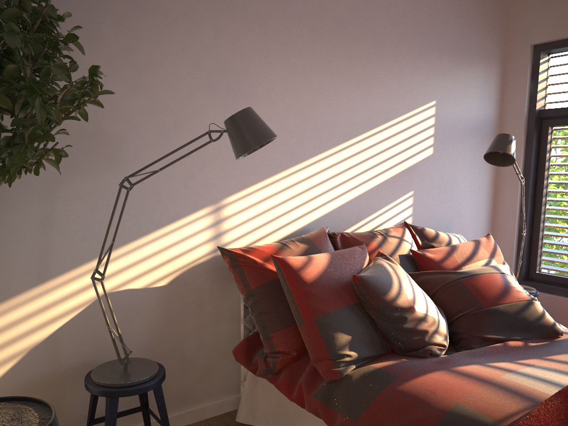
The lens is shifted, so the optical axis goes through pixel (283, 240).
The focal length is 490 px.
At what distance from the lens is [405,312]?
2292 mm

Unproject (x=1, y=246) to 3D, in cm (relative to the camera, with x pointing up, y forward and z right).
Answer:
(-2, 203, -117)

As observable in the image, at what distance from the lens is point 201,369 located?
8.73ft

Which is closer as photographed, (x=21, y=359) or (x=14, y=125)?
(x=14, y=125)

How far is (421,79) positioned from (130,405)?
276 centimetres

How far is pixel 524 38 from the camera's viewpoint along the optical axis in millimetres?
3858

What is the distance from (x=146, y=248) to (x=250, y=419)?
1049mm

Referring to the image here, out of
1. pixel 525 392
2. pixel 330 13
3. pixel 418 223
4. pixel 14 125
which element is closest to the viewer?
pixel 14 125

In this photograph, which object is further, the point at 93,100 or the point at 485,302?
the point at 485,302

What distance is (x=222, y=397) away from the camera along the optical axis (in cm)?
276

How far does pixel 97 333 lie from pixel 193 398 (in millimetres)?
668

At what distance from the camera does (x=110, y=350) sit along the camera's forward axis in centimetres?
235

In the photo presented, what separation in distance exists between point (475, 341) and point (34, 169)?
6.72 ft

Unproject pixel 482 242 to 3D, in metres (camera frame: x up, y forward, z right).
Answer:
(-0.01, 3.17, 1.28)

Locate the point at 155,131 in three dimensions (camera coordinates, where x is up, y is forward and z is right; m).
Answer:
(0.52, 2.35, -0.62)

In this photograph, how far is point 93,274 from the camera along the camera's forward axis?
2.06m

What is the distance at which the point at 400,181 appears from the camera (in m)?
3.42

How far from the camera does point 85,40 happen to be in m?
2.12

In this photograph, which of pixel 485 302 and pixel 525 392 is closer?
pixel 525 392

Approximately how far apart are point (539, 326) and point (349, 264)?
1.01 metres

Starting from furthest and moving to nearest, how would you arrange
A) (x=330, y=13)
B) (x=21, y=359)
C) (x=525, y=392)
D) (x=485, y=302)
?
(x=330, y=13) > (x=485, y=302) > (x=21, y=359) > (x=525, y=392)

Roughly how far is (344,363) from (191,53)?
64.6 inches

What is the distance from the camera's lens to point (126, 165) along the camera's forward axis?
7.51 feet
